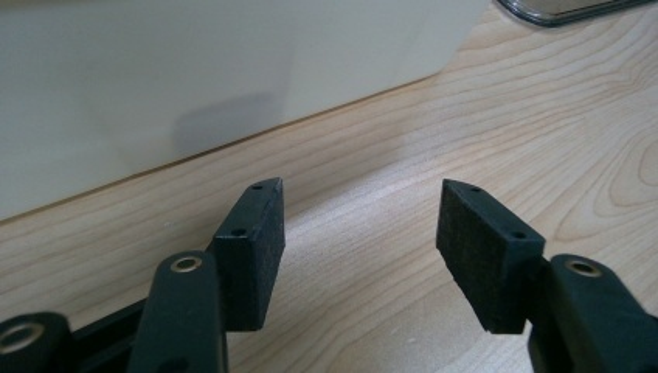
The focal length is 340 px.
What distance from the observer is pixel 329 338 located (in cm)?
11.0

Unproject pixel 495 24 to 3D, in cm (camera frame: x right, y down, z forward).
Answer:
(11.1, -10.7, 22.0)

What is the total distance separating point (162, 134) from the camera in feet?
0.352

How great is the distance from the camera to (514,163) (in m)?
0.164

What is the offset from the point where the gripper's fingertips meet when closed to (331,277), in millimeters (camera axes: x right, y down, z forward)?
(-9, 26, 8)

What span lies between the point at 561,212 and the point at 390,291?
0.314 feet

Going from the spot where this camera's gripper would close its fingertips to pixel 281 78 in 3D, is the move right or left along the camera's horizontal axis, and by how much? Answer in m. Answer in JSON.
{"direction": "left", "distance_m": 0.026}

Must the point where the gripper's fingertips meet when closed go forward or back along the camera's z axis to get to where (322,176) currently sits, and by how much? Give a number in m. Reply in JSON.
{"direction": "forward", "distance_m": 0.026}

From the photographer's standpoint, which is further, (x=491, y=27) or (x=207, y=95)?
(x=491, y=27)

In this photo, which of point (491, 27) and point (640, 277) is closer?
point (640, 277)

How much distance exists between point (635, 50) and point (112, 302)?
34.5cm

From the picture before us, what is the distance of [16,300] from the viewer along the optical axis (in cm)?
9.8

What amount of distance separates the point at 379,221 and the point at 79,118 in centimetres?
10.2

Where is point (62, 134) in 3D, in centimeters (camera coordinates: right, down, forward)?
(-6.9, -1.3, 8.7)

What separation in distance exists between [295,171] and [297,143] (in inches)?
0.54

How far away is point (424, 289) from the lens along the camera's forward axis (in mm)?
124

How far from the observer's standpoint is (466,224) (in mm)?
84

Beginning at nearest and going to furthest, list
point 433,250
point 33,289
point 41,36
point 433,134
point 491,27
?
point 41,36, point 33,289, point 433,250, point 433,134, point 491,27

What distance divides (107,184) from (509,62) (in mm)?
219

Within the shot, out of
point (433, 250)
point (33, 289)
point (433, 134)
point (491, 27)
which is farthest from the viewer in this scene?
point (491, 27)

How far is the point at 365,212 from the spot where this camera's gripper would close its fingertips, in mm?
23

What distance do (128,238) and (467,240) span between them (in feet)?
0.348

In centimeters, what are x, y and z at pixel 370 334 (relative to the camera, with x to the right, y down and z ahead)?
(1.4, 5.0, 11.3)

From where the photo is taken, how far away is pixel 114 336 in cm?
6.3

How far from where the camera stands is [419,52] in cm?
14.8

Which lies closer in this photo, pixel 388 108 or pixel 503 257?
pixel 503 257

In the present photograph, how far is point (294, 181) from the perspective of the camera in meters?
0.135
